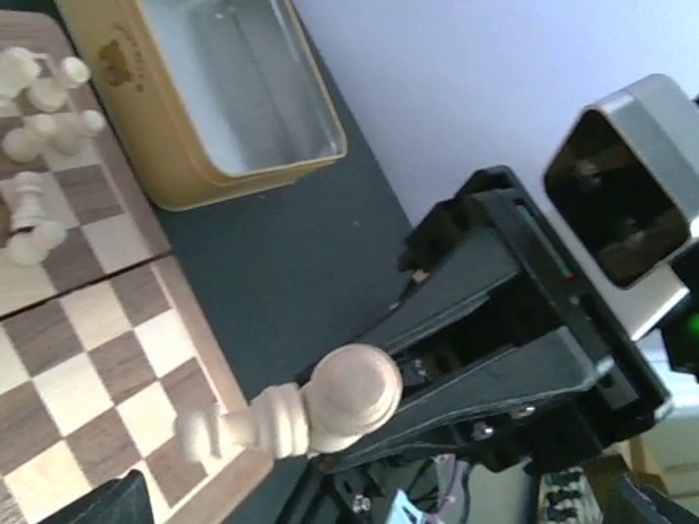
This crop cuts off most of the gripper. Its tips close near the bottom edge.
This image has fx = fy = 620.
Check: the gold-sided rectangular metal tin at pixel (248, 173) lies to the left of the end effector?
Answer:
Yes.
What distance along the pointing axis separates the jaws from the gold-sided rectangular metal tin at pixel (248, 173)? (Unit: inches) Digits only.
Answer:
12.3
